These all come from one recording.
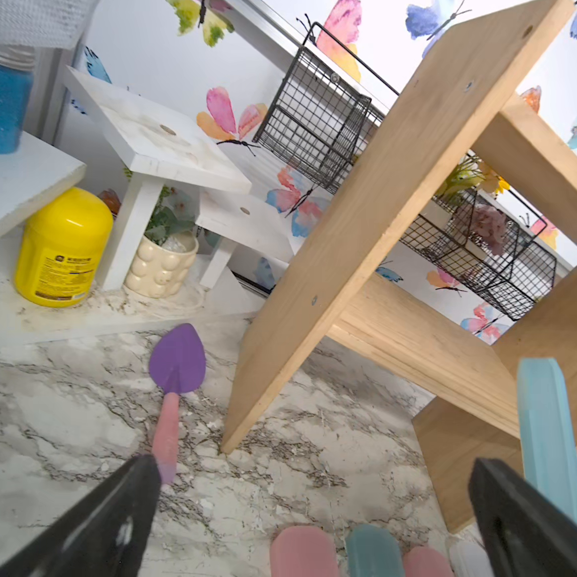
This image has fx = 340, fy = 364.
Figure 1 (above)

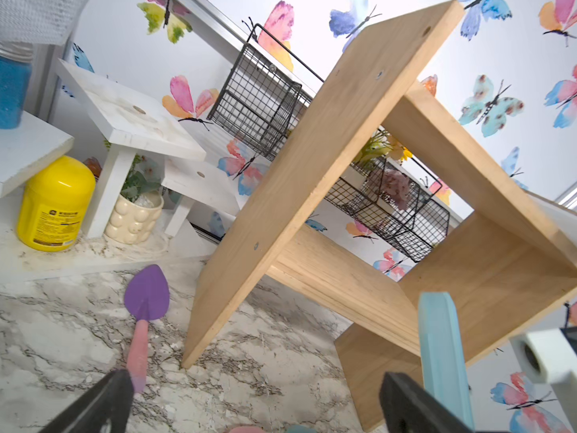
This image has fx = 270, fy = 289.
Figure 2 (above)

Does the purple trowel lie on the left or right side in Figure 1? left
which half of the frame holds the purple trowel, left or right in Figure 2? left
